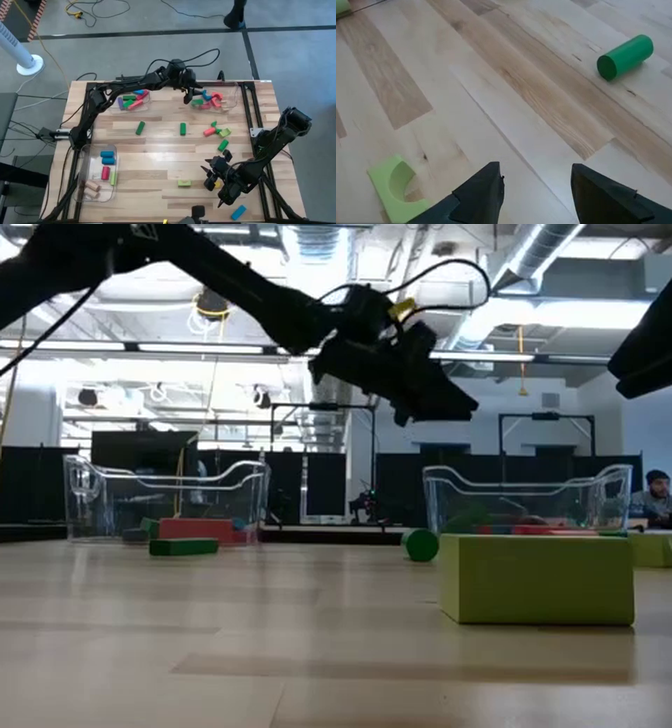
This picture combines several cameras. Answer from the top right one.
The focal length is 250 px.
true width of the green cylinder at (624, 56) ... 3.1 centimeters
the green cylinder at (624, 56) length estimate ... 6.8 centimeters
